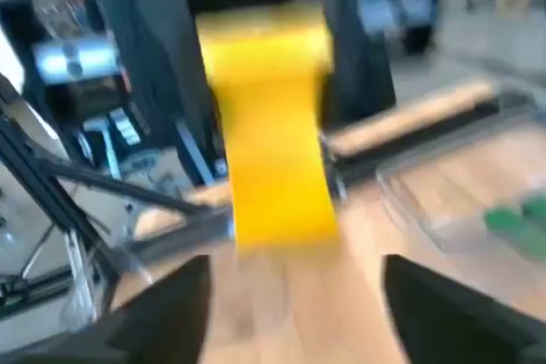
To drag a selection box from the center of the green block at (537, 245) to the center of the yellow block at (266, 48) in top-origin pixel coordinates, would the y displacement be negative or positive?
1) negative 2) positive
1
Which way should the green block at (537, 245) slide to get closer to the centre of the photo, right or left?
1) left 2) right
1
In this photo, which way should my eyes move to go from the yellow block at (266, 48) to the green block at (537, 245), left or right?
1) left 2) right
2
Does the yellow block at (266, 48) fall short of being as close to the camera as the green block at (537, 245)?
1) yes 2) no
2
